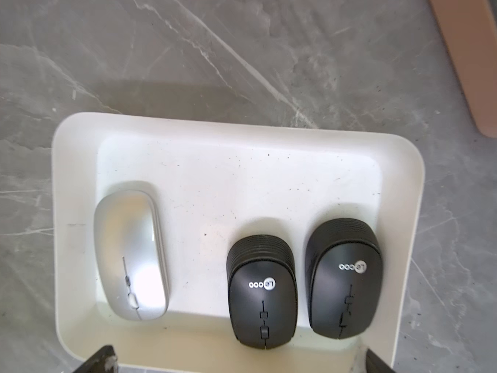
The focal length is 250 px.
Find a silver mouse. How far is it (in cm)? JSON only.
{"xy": [132, 256], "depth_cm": 21.6}
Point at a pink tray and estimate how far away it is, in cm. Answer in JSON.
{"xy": [465, 73], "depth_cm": 18.8}
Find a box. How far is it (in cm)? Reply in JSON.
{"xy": [74, 226], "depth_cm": 22.2}
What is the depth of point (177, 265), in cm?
23.3
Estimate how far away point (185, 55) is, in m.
0.21
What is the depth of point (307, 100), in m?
0.21
